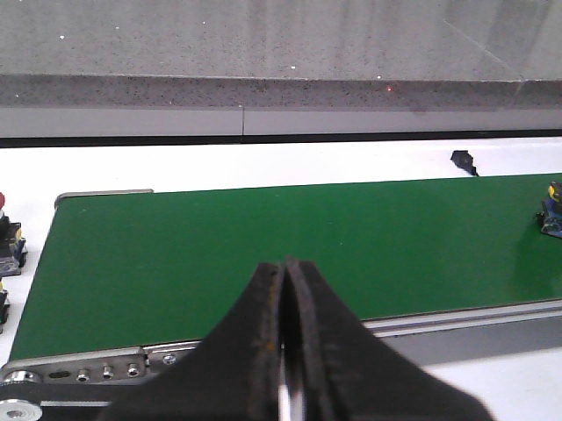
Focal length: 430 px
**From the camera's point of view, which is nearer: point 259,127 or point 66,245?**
point 66,245

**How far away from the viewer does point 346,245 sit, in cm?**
around 36 cm

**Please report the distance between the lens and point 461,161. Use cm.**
around 59 cm

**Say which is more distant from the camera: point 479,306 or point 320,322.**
point 479,306

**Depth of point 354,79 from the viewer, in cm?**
around 56 cm

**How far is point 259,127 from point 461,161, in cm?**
around 28 cm

